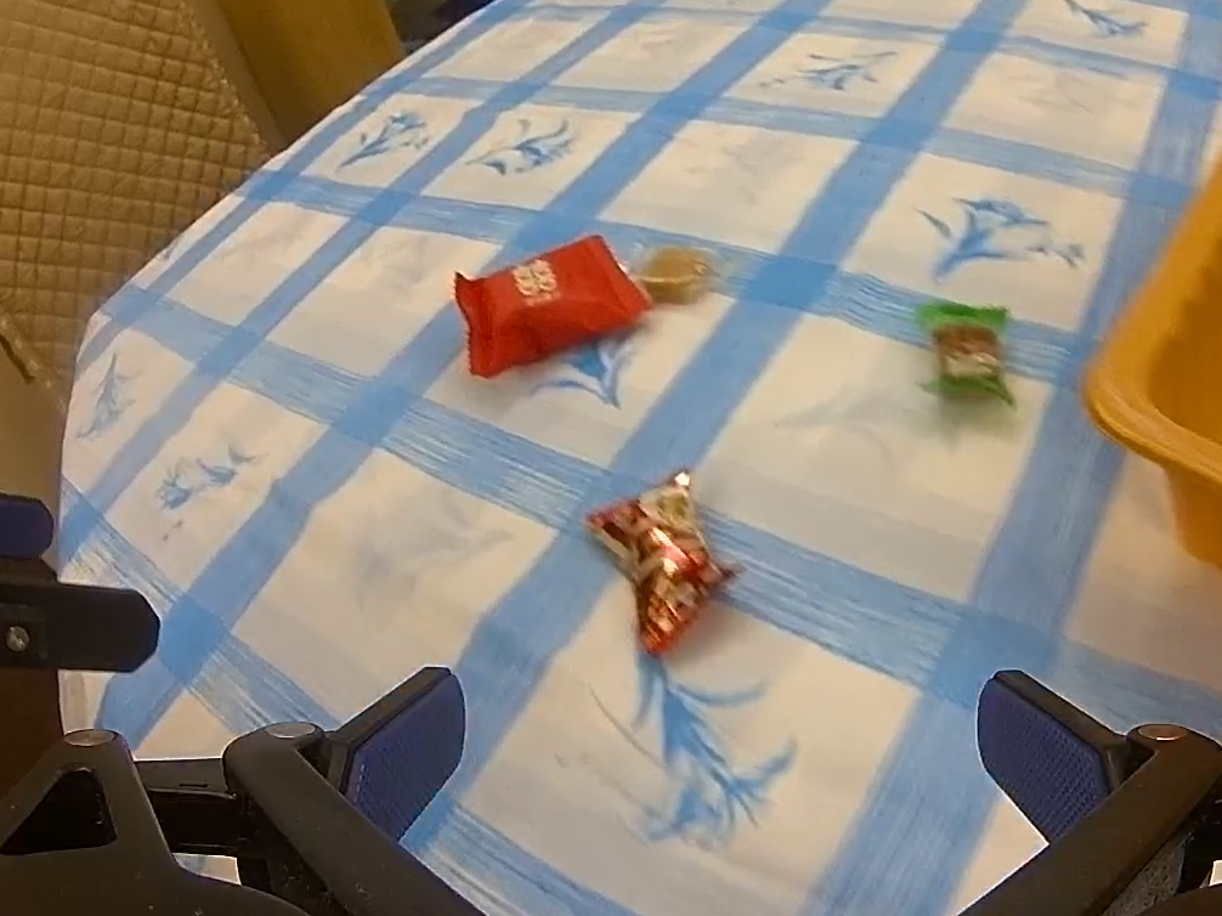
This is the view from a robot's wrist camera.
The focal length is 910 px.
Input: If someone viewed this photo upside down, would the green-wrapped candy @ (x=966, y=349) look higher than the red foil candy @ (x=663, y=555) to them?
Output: no
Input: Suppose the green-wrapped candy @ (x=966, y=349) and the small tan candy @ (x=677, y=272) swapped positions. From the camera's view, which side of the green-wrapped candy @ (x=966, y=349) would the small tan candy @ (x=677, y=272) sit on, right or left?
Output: right
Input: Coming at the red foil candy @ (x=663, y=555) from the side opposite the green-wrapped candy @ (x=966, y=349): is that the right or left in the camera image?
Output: left
